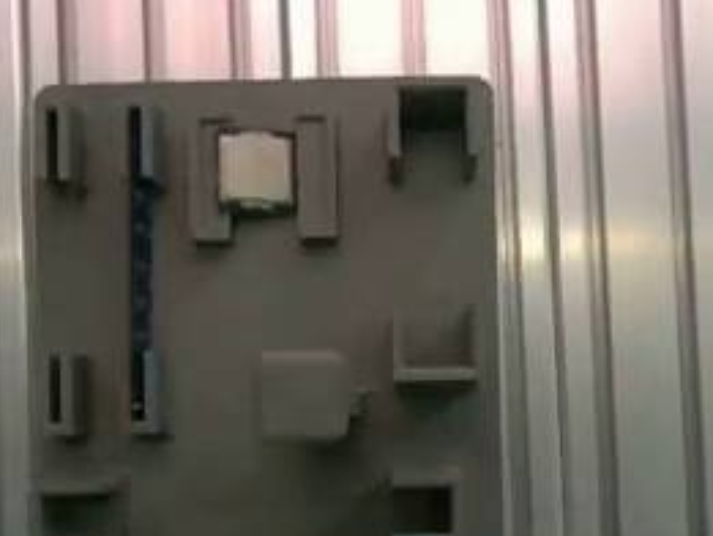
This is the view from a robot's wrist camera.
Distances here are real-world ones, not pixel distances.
Give me the direct distance from the point at (176, 170) to the point at (1, 365). Answer: 11.9 centimeters.
Checking: how far is the point at (697, 458) from the point at (534, 244)? Answer: 12.3 centimeters.
Please tell me the depth of the point at (176, 170) as seen from the camera. Answer: 50.1 centimeters.
Where along the depth axis is the point at (1, 365), counting from the camera? Answer: 50.4 centimeters.
Find the distance between the point at (441, 151) and the camera. Answer: 49.7 centimeters.
Distance of the point at (441, 151) relative to the point at (293, 277)? Answer: 8.7 centimeters.
Depth of the point at (293, 277) from the viewer? Answer: 49.2 centimeters.
